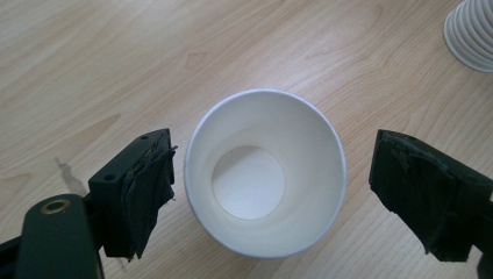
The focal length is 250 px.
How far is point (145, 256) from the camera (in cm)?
16.7
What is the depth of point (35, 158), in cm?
17.8
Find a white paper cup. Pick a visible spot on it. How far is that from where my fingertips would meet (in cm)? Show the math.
Where the fingertips would meet: at (269, 154), depth ≈ 11.2 cm
White paper cup: at (265, 161), depth ≈ 19.0 cm
Ahead = object depth − fingertip depth = 19.0 − 11.2 = 7.8 cm
Right of the fingertips ≈ 0.5 cm
Down from the fingertips ≈ 1.0 cm
Total distance = √(ahead² + right² + down²) = √(7.8² + 0.5² + 1.0²) = 7.9 cm
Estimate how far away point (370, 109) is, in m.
0.210
